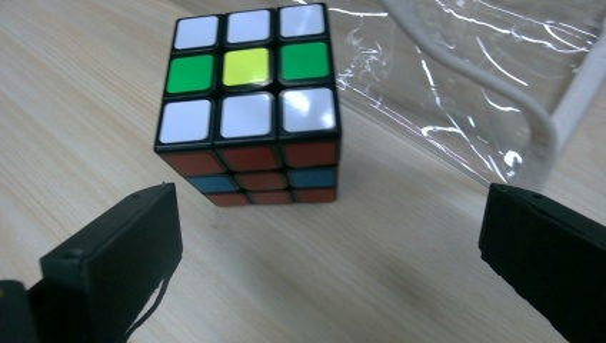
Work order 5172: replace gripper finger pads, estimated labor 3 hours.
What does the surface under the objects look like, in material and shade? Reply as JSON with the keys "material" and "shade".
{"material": "wood grain", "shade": "light"}
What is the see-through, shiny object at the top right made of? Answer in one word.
Plastic
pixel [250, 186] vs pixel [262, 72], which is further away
Pixel [250, 186].
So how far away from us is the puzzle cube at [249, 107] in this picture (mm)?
About 94 mm.
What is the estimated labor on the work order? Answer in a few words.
3 hours
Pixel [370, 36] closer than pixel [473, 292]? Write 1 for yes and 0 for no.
0
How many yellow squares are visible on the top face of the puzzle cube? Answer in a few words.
One yellow square
